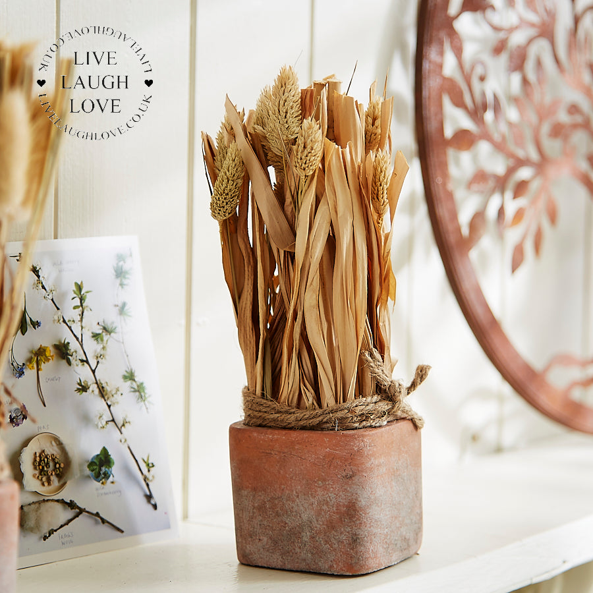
- How far does the twine bow seen at (346, 410) lie from the point of view of this shot, in centimeters?
- ~62.4 centimetres
- Tell me how far into the scene the pressed flower card seen at (86, 403) sits, measured from the camera. I need it in centimeters.
- ~67.3 centimetres
- what depth is the terracotta pot seen at (327, 497) at
I need it in centimeters.
- ~61.7 centimetres
- From the camera, how far is the dried floral arrangement seen at (310, 254), in centimeters?
- ~62.3 centimetres
- the depth at point (423, 54), in centimeters?
- ~86.6 centimetres
- Estimate how far from the lens point (266, 427) is. I need it in centimeters.
- ~63.6 centimetres
- Depth of point (33, 481) from the viewer, in centimeters?
- ~64.6 centimetres
